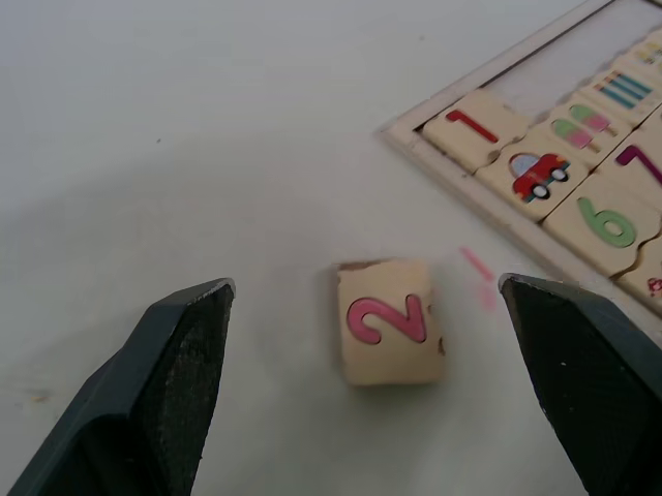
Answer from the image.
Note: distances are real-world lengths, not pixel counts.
Question: Now find how far point (620, 47) is from point (642, 43).
Answer: 1.0 cm.

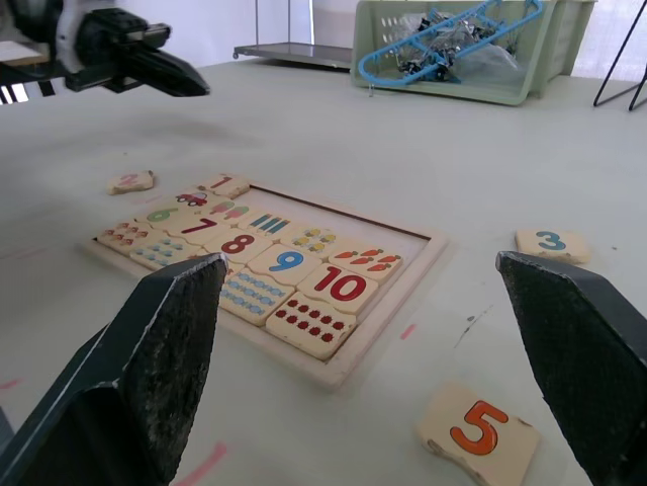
Question: Now find how far point (284, 180) is from point (26, 366).
Answer: 20.9 cm.

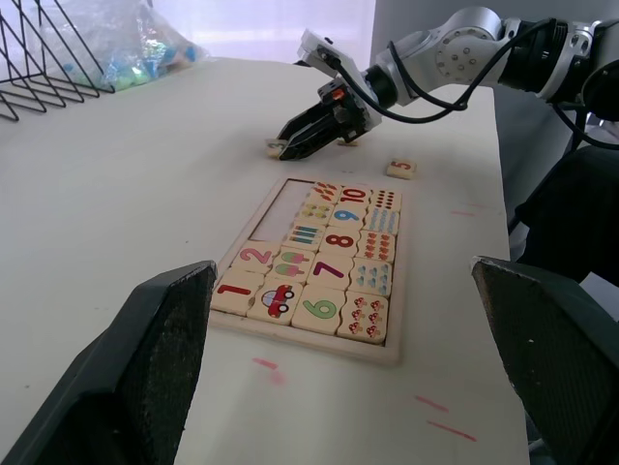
Question: Now find how far point (93, 323) is from point (53, 36).
Answer: 60.1 cm.

